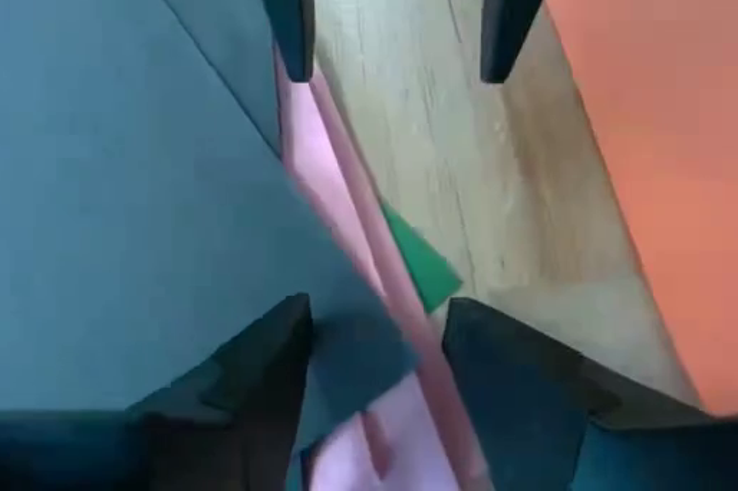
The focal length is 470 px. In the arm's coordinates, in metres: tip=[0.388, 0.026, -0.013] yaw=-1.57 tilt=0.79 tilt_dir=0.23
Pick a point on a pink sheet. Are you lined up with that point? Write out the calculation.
Pink sheet: pixel (339, 206)
Spot straight below the gripper: (378, 318)
Error right in the image ≈ -0.008 m
Error up in the image ≈ 0.027 m
Image right, in the arm's axes = (cos(yaw), sin(yaw)) = (cos(-1.57), sin(-1.57)) = (0.001, -1.000)
Image up, in the arm's axes = (-sin(yaw), cos(yaw)) = (1.000, 0.001)
Move = error right * image right + error up * image up = -0.008 * (0.001, -1.000) + 0.027 * (1.000, 0.001) = (0.027, 0.008) m
New position = tip + move = (0.388, 0.026) + (0.027, 0.008) = (0.415, 0.034) m
Length of the move = sqrt(0.027^2 + 0.008^2) = 0.028 m
Lined up (within 0.02 m)? 0.028 >= 0.02, so no
